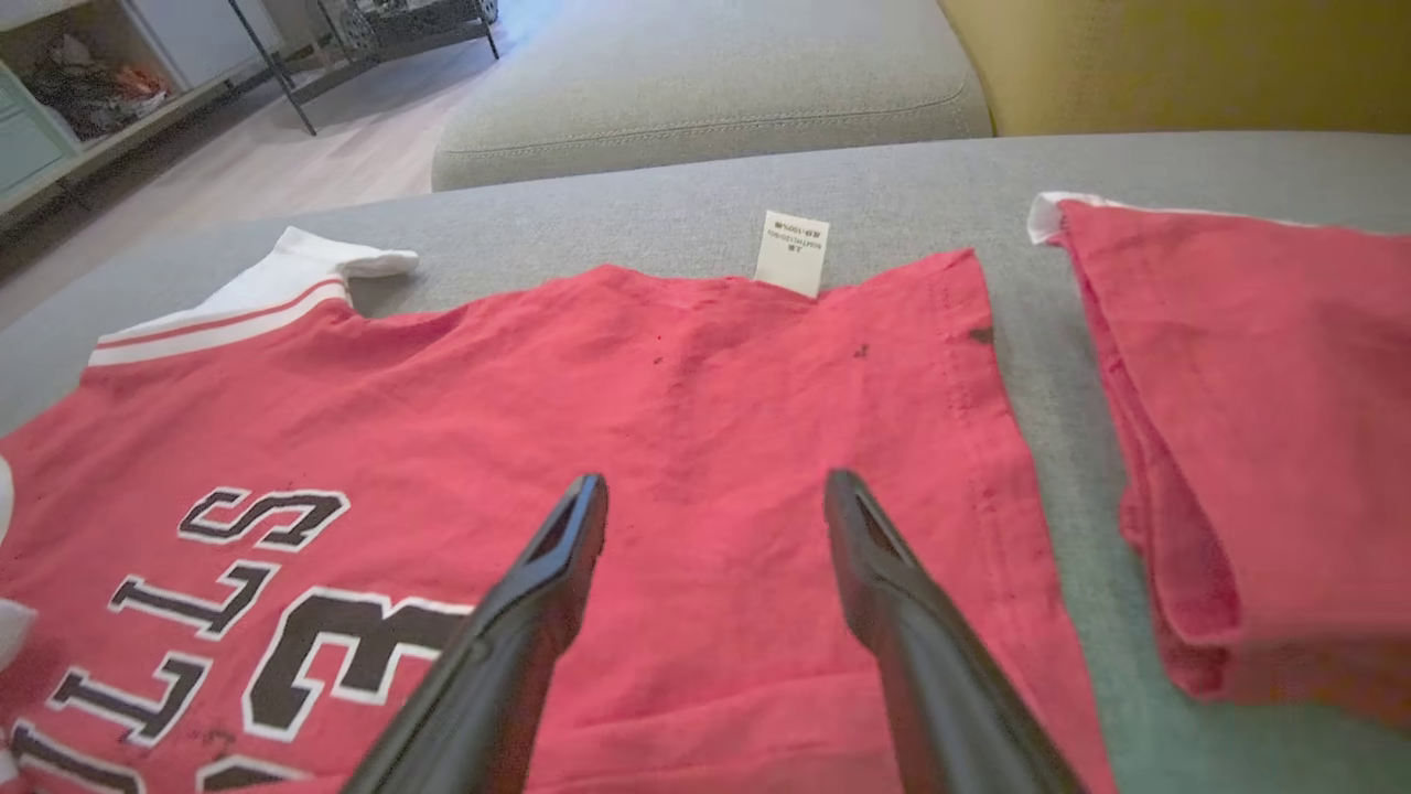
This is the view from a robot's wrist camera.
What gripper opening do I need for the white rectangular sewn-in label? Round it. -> My estimate is 1 in.
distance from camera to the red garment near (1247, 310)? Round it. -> 5 in or so.
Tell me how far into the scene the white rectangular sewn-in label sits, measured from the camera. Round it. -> 8 in, roughly.
